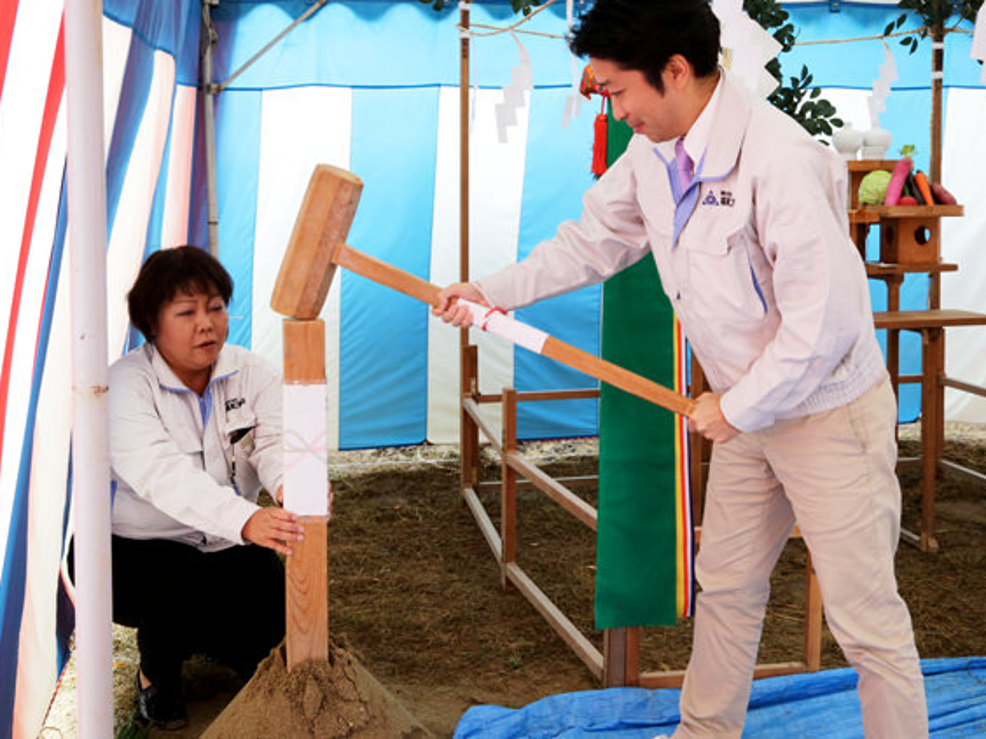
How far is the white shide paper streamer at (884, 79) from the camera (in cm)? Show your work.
Edge pixels: (891, 51), (871, 127)
Real size ≈ 31.7 cm
Apparent size = √((891 − 871)² + (127 − 51)²) = 79 px
Focal length ≈ 1020 px
Distance from the camera = focal length × real size / apparent size = 1020 × 31.7 / 79 = 409.3 cm
